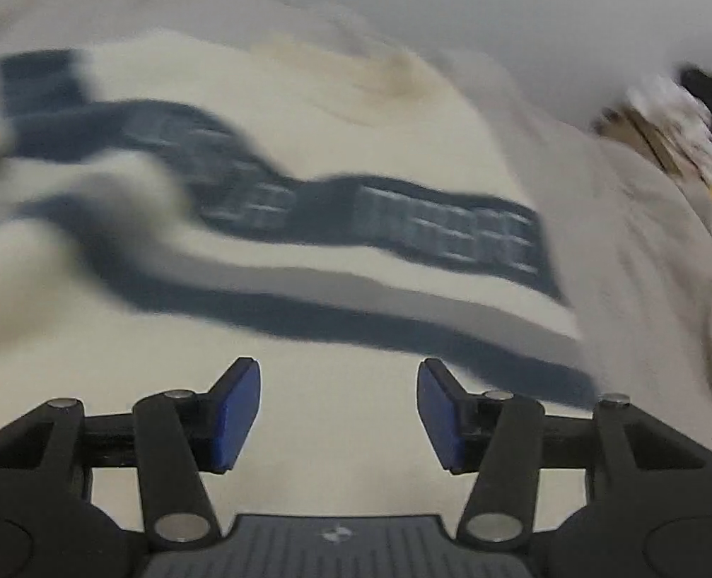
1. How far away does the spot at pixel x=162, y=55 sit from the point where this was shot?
about 16.7 inches
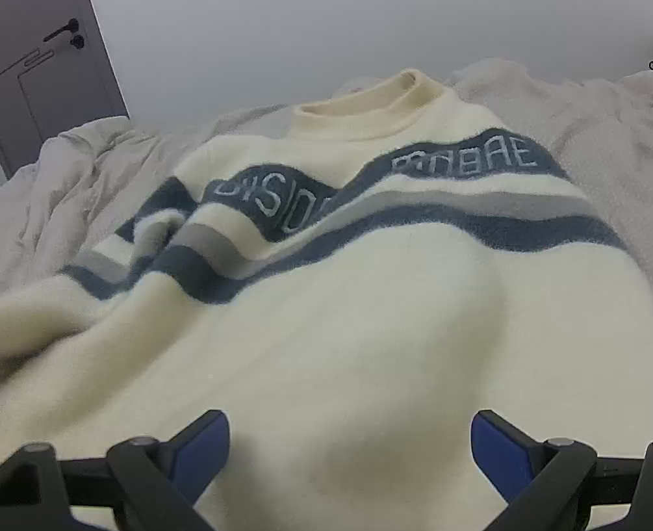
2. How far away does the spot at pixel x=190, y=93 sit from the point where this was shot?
about 55.7 inches
